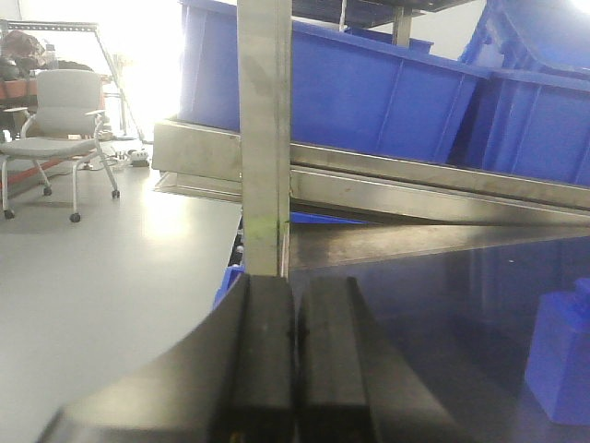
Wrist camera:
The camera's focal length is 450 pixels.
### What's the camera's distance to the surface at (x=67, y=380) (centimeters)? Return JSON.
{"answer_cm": 130.7}

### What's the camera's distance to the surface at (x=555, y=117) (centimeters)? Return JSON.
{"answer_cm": 65.5}

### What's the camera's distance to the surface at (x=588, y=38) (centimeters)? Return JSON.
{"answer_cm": 91.8}

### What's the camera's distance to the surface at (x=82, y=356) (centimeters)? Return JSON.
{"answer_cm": 140.9}

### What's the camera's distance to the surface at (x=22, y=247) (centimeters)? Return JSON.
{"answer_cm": 218.6}

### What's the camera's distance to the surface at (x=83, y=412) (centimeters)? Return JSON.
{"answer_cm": 6.1}

